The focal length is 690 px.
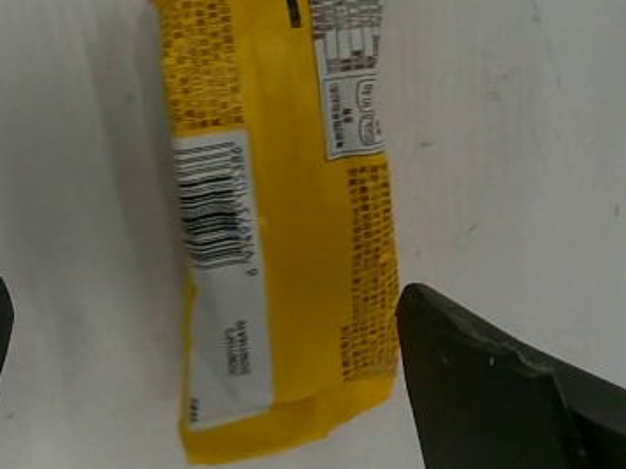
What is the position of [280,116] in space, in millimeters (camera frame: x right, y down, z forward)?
(-7, -25, 144)

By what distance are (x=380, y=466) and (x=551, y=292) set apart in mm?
76

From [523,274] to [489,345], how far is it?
112mm

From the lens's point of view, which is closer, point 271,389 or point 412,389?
point 412,389

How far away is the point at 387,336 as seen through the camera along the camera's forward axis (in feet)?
0.592

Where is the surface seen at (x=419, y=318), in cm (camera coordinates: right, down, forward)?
(2.1, 1.7, 13.9)

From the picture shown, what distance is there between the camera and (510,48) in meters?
0.191

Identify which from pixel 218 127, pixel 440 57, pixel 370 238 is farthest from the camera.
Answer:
pixel 440 57

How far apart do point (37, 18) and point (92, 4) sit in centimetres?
1.3

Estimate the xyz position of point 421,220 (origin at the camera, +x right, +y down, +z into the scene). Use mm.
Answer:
(30, -4, 199)

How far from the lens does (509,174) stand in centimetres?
20.3

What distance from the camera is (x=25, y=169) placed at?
6.34 inches

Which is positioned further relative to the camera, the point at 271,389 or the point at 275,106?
the point at 271,389

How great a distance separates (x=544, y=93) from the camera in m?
0.198

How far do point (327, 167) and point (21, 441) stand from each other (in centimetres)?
11.5

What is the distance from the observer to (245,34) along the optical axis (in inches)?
5.43

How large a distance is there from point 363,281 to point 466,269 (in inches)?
2.10

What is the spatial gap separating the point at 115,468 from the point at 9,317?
69 mm

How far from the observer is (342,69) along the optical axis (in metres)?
0.147

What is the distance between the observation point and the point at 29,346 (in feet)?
0.575

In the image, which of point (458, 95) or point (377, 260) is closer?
point (377, 260)

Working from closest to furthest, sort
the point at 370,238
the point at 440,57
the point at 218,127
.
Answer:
1. the point at 218,127
2. the point at 370,238
3. the point at 440,57

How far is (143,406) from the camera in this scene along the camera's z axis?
19.1 cm
